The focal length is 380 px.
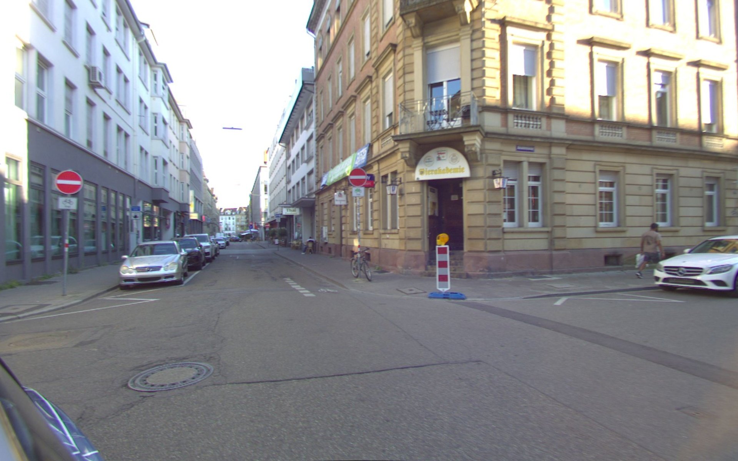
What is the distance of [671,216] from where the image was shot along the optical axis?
1503 cm

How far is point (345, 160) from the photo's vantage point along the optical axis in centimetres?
2041

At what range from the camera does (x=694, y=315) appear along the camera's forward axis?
22.3 ft

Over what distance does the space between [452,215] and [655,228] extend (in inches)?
248

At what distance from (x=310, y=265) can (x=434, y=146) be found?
9.56m

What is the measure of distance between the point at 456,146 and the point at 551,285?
5.02 meters

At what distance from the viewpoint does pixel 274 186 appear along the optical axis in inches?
2365

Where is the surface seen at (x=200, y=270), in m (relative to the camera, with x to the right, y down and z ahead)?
(-7.45, 1.83, 17.58)

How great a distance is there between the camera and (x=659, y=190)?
14.9 meters

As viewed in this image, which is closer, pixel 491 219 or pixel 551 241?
pixel 491 219

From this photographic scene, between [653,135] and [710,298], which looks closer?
[710,298]

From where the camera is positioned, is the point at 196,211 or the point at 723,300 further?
the point at 196,211

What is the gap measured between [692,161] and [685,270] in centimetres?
867

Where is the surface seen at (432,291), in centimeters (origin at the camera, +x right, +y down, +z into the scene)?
(184, 161, 1018)

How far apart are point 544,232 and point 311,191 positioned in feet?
71.2

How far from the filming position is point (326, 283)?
1324 cm

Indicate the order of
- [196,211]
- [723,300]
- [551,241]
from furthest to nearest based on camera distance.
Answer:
[196,211], [551,241], [723,300]

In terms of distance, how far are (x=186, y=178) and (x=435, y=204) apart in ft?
129

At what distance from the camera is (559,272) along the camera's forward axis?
12725 millimetres

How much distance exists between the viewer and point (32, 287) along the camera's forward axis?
11250 mm

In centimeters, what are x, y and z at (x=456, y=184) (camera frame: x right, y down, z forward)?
(342, -158, 1401)

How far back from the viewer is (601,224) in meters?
13.9

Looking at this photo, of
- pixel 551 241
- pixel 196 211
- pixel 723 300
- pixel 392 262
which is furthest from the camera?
pixel 196 211
